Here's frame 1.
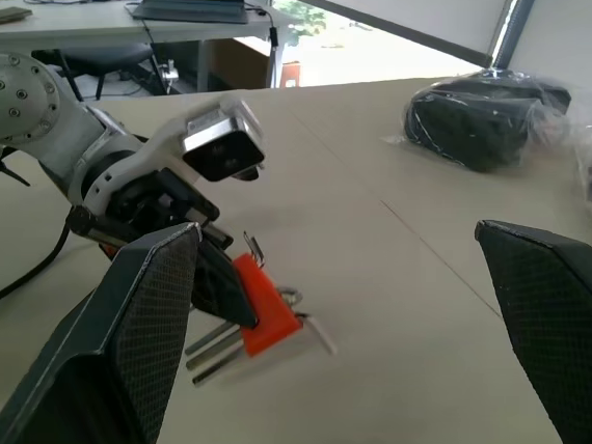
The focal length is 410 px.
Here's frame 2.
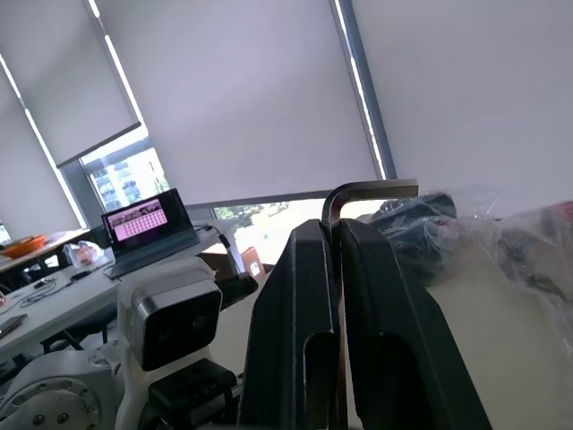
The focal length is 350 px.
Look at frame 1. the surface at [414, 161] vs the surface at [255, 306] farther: the surface at [414, 161]
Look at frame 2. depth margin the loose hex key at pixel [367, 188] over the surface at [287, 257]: 1.1 inches
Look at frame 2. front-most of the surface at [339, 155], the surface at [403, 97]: the surface at [403, 97]
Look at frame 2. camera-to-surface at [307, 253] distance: 3.0 inches
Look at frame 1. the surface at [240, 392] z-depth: 9.5 inches
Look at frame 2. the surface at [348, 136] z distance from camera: 37.0 inches
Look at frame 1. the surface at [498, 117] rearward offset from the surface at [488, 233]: 16.1 inches
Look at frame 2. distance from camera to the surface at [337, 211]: 3.9 inches
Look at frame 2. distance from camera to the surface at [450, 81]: 28.3 inches
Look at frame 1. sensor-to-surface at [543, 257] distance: 3.0 inches
